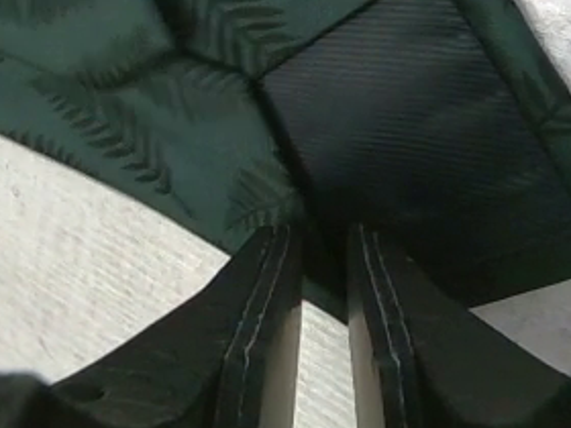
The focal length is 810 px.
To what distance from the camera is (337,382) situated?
0.173 meters

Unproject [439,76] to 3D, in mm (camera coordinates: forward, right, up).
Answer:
(129, 25, 23)

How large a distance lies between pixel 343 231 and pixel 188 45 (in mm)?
46

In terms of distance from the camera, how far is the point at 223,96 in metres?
0.151

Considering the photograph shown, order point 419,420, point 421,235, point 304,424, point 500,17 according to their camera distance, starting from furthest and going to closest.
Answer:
1. point 304,424
2. point 421,235
3. point 500,17
4. point 419,420

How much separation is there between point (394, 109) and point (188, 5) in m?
0.044

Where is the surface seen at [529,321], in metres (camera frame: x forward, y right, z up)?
(0.142, 0.043, -0.019)

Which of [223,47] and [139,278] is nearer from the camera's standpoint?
[223,47]

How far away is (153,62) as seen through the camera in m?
0.155

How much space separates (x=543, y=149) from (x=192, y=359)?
0.069 m

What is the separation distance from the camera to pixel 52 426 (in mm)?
36

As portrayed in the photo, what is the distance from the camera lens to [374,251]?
0.127m

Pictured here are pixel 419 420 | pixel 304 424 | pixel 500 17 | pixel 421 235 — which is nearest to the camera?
pixel 419 420

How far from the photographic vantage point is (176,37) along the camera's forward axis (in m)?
0.152

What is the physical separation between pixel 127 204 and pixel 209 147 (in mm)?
36

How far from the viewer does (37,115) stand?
0.183 metres

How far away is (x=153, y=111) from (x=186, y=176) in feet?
0.048

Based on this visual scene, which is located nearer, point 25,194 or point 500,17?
point 500,17

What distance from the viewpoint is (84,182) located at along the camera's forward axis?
0.622 feet

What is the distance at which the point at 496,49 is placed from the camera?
122 millimetres

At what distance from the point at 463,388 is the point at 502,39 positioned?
0.217 feet

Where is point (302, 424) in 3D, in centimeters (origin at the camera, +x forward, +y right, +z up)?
(18.4, 0.4, -4.6)

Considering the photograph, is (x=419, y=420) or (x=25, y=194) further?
(x=25, y=194)
